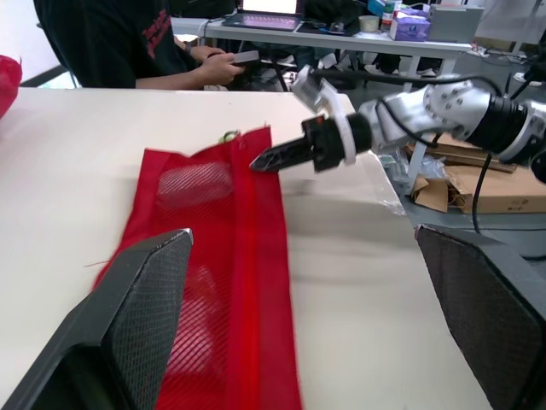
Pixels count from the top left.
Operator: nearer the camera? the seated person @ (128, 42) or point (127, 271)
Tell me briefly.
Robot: Between the seated person @ (128, 42) and point (127, 271), the one more in the foreground is point (127, 271).
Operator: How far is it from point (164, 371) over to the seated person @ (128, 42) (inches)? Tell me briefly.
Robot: Measured point to point, point (164, 371) and the seated person @ (128, 42) are 35.5 in apart.
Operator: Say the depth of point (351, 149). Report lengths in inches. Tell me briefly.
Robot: From the viewpoint of this photo, point (351, 149) is 13.8 in away.
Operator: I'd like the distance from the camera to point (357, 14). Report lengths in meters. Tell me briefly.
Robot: Along the camera's viewing axis, point (357, 14) is 1.234 m out.
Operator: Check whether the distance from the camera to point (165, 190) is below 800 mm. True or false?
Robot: True.
